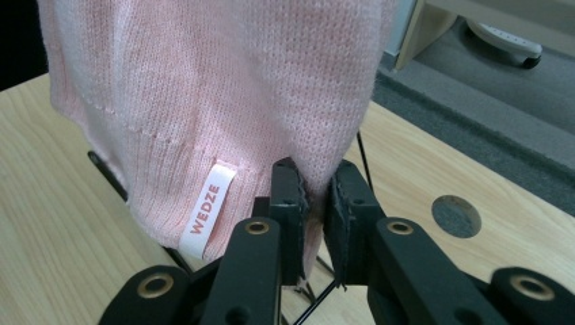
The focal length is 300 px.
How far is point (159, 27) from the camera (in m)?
0.107
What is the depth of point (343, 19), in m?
0.076
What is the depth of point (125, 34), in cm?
10.6
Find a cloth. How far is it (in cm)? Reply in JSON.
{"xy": [198, 83], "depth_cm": 11.8}
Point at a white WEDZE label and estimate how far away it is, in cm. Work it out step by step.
Location: (197, 233)
Opposite edges: (195, 205), (218, 214)
Span in pixels = sqrt((218 - 195)^2 + (214 - 205)^2) = 25 px
True span: about 1.1 cm
Distance = focal length * true span / span in pixels = 300 * 1.1 / 25 = 13.2 cm
